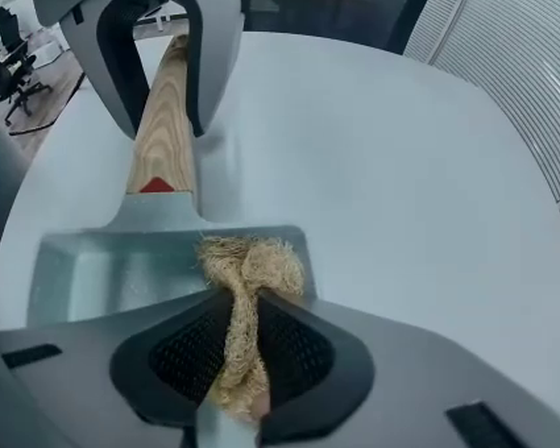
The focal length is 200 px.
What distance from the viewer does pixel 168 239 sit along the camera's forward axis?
9.8cm

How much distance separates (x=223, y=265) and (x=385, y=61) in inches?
17.04

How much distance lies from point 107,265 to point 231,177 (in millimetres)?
111

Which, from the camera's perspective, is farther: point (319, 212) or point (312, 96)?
point (312, 96)

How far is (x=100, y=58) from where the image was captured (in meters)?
0.060

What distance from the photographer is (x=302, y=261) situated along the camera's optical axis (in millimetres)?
122

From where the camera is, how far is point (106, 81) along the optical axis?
0.071m

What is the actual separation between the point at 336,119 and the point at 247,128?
0.313 feet

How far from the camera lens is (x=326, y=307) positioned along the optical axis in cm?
8.6

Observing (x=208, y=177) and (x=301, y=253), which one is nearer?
(x=301, y=253)

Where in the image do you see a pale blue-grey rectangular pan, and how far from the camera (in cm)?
[110,272], 10.4 cm

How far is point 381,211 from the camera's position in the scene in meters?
0.157

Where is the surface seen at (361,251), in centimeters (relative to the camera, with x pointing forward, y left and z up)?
(14.3, -5.9, -2.0)

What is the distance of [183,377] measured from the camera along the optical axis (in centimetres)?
7.0

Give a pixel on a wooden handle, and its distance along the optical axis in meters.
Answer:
(166, 120), 0.096 meters

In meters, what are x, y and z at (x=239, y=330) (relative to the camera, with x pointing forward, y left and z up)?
(0.105, 0.021, -0.060)

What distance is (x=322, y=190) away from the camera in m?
0.156

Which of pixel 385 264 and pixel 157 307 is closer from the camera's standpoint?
pixel 157 307

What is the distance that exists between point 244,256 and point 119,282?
0.085 m
